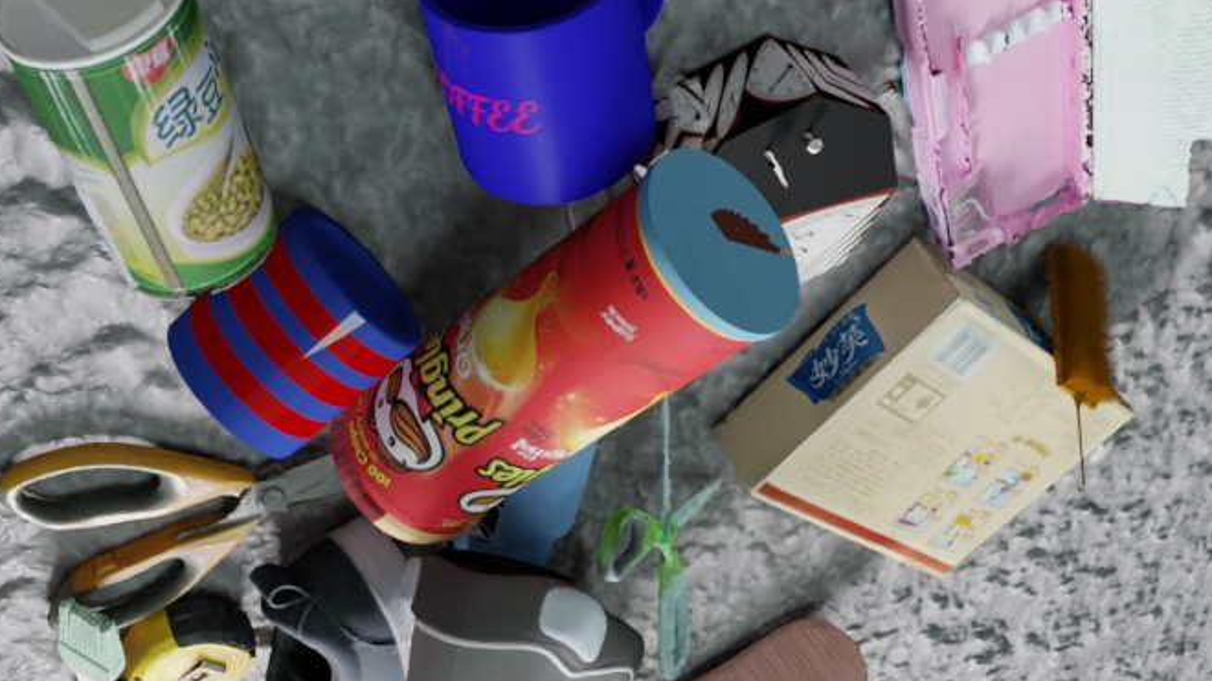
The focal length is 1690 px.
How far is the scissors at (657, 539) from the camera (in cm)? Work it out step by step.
Opposite edges: (663, 400), (673, 679)
True size across the view ≈ 14.7 cm
Apparent size = sqrt((673 - 663)^2 + (679 - 400)^2) = 279 px
Distance from the camera = focal length * true size / apparent size = 1690 * 14.7 / 279 = 89.0 cm
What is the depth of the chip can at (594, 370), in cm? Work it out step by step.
Opposite edges: (363, 518), (768, 202)
True size across the view ≈ 21.8 cm
Apparent size = sqrt((768 - 363)^2 + (518 - 202)^2) = 514 px
Distance from the camera = focal length * true size / apparent size = 1690 * 21.8 / 514 = 71.7 cm
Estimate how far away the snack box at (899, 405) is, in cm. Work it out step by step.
Opposite edges: (791, 514), (1087, 249)
True size across the view ≈ 22.2 cm
Apparent size = sqrt((1087 - 791)^2 + (514 - 249)^2) = 397 px
Distance from the camera = focal length * true size / apparent size = 1690 * 22.2 / 397 = 94.5 cm
